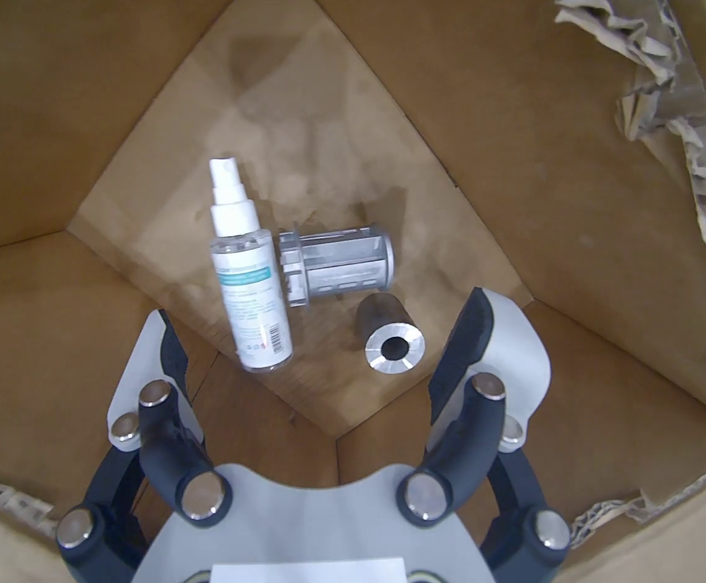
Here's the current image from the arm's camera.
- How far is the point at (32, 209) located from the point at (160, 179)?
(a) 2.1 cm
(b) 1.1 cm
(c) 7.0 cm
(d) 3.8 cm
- (c)
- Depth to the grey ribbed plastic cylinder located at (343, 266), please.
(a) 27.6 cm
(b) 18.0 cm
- (b)
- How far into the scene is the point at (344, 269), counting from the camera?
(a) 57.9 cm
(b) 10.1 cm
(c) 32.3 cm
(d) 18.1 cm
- (d)
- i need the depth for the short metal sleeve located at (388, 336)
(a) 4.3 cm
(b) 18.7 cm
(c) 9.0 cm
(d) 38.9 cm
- (b)
